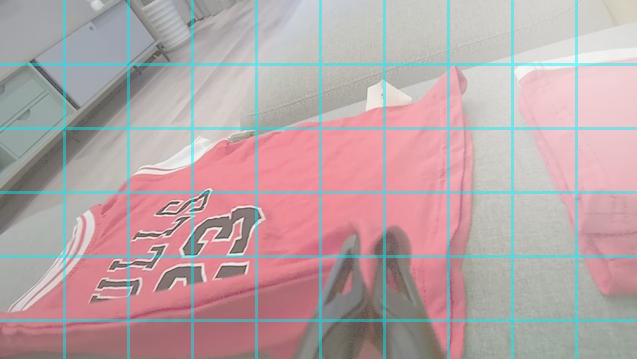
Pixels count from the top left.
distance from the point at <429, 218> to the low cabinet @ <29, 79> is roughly 254.7 centimetres
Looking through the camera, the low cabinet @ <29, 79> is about 215.2 centimetres away.
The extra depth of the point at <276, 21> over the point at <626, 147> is 239.3 centimetres.
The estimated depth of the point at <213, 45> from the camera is 284.3 centimetres.
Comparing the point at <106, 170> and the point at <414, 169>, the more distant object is the point at <106, 170>.
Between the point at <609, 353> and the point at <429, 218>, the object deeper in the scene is the point at <429, 218>.
